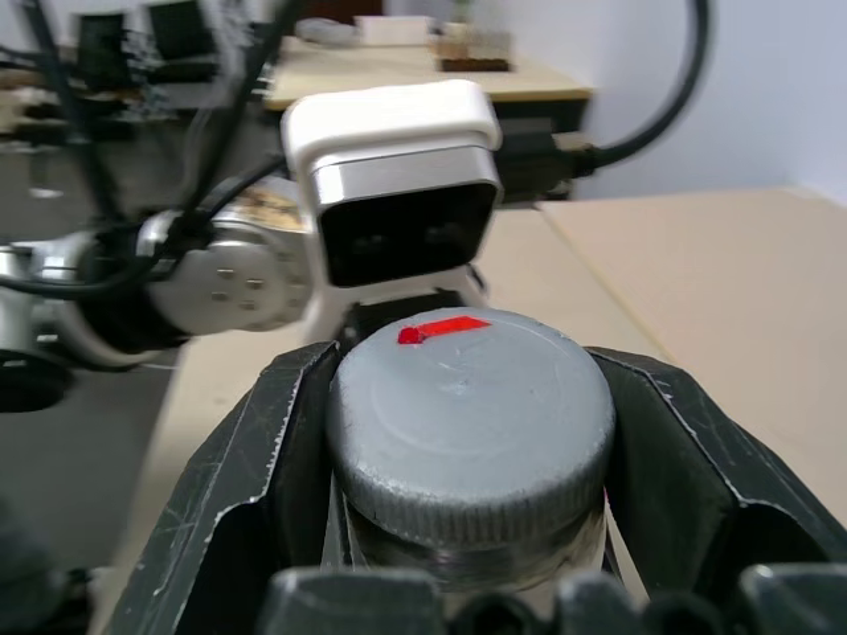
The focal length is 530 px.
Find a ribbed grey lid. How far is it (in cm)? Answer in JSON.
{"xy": [471, 409], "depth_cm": 8.2}
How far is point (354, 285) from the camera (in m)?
0.139
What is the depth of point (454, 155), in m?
0.114
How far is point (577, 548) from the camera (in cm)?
7.9
